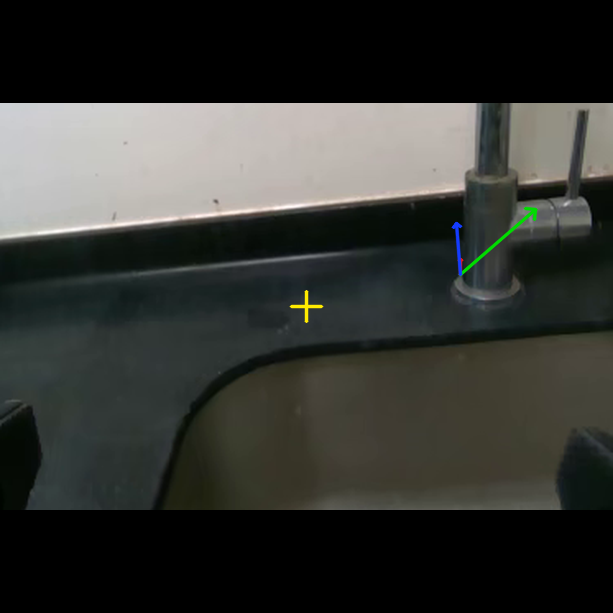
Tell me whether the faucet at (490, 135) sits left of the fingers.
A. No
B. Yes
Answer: A
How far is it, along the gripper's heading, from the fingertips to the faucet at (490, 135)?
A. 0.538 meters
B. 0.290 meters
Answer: B
